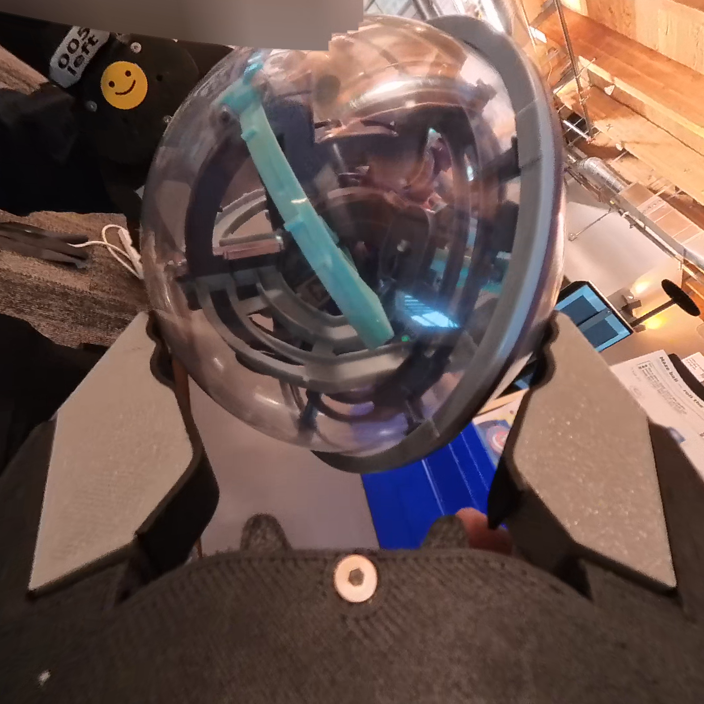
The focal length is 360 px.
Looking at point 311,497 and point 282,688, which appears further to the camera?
point 311,497

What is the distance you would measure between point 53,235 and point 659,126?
672.4 cm

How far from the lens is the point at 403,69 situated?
10.0 centimetres

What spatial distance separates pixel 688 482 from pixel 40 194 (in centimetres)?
46.8

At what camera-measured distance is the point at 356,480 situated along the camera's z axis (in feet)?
1.565

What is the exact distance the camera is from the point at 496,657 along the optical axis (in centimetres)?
4.5

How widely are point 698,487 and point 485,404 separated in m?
0.043

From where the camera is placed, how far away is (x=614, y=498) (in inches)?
2.58

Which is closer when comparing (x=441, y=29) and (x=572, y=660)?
(x=572, y=660)

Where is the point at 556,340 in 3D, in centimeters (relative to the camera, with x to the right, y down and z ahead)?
(6.1, -0.4, 10.6)

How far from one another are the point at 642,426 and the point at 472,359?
3.8 cm

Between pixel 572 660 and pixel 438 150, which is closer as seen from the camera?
pixel 572 660

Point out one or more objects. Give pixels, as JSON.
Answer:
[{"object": "clear maze ball", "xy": [350, 240]}]

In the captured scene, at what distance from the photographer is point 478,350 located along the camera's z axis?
94mm

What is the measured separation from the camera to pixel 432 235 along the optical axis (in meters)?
0.100

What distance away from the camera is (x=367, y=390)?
0.105m

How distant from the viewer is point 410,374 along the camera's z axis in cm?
10.2

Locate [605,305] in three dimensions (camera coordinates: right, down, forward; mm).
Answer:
(616, -115, 862)
